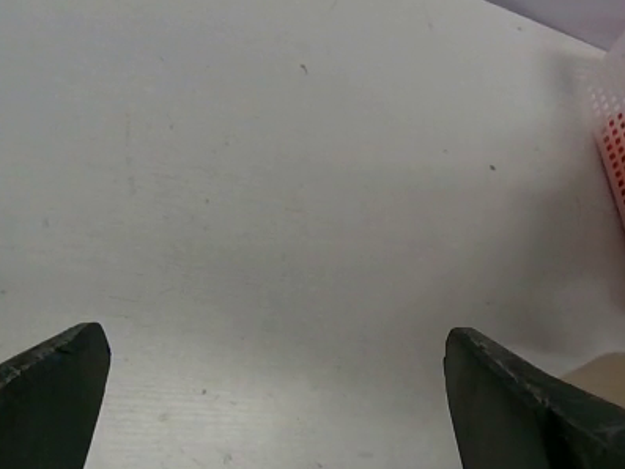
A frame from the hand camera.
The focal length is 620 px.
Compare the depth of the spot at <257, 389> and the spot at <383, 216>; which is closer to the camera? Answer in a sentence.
In the depth comparison of the spot at <257, 389> and the spot at <383, 216>, the closer one is the spot at <257, 389>.
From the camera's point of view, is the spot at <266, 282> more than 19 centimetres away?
yes
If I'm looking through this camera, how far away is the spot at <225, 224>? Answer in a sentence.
The camera is separated from the spot at <225, 224> by 45.1 centimetres.
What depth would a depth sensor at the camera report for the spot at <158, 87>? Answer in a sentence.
The spot at <158, 87> lies at roughly 47.0 centimetres from the camera.
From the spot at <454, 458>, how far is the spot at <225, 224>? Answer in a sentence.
The real-world distance between the spot at <454, 458> and the spot at <225, 224> is approximately 24.7 centimetres.
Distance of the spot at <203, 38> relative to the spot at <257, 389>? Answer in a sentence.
From the spot at <257, 389> to the spot at <203, 38> it is 28.4 centimetres.
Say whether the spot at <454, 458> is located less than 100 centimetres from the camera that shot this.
yes
